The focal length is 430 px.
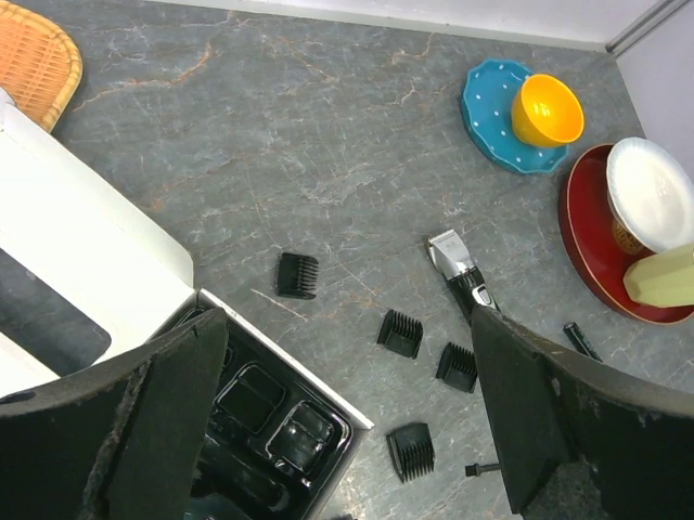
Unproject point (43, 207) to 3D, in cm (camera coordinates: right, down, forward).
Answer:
(-26.0, -4.5, 35.4)

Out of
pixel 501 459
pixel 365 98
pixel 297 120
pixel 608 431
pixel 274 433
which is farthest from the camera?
pixel 365 98

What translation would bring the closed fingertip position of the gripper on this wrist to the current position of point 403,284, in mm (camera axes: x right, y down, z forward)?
(64, 10, 372)

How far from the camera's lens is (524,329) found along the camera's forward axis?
0.376 feet

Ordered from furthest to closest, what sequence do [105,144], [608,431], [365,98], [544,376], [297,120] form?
[365,98], [297,120], [105,144], [544,376], [608,431]

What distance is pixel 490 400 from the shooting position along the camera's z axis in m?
0.127

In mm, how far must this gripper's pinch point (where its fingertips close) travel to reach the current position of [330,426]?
282

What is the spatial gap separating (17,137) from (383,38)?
479 millimetres

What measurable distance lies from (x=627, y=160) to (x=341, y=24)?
502mm

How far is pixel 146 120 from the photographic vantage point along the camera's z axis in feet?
1.532

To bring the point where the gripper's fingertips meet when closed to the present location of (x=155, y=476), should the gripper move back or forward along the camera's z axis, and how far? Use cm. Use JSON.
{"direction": "back", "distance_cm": 5.4}

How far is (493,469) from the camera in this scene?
493mm

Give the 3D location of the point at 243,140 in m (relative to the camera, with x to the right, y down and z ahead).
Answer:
(-0.129, -0.143, 0.500)

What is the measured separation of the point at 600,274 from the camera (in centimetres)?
63.6

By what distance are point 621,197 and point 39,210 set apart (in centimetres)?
74.9

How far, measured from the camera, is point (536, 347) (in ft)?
0.332

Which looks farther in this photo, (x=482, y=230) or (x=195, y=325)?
(x=482, y=230)

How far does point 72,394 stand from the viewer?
0.243 feet

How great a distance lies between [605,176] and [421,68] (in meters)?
0.352

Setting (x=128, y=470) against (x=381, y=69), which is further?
(x=381, y=69)

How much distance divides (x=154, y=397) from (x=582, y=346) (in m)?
0.609

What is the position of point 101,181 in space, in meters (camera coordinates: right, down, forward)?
(-0.195, -0.062, 0.326)

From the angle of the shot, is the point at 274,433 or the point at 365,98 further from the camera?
the point at 365,98

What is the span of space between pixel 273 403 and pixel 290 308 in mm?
109

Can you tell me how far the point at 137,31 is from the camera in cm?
49.1

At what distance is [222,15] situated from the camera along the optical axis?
0.537 meters

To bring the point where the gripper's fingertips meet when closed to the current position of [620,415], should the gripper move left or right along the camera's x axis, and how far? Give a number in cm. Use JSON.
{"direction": "right", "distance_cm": 4.3}
